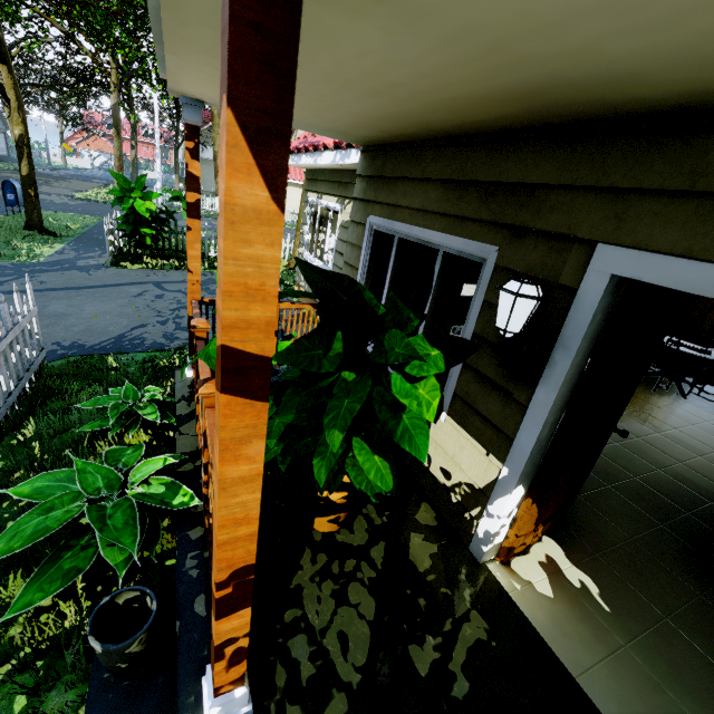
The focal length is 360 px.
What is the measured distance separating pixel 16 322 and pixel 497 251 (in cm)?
493

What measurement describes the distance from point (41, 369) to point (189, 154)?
3.46 meters

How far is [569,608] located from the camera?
2.39 metres

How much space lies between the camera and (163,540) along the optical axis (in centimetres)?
270

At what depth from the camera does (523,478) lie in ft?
7.54

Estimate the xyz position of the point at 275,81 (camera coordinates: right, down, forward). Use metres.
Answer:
(-0.16, -0.53, 0.69)

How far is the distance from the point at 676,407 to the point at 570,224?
19.8ft

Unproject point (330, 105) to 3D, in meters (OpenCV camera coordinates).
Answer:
(-0.18, -1.75, 2.48)

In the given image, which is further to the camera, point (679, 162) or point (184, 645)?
point (184, 645)

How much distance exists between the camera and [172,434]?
3814 mm

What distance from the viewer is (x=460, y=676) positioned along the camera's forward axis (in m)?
1.93

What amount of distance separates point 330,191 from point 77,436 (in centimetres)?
598

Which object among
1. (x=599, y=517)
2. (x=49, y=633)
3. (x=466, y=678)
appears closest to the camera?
(x=466, y=678)

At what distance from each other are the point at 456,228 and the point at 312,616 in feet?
9.13

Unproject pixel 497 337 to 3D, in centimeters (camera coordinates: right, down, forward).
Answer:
(95, -13, 242)

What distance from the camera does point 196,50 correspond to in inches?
73.7

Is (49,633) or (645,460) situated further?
(645,460)

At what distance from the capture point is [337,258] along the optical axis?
7.04 m

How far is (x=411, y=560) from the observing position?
8.25 feet

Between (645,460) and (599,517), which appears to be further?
(645,460)

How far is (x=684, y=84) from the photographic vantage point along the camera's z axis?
125cm

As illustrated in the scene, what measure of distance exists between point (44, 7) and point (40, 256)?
29.2m

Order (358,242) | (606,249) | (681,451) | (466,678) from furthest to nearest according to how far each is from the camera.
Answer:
1. (681,451)
2. (358,242)
3. (466,678)
4. (606,249)
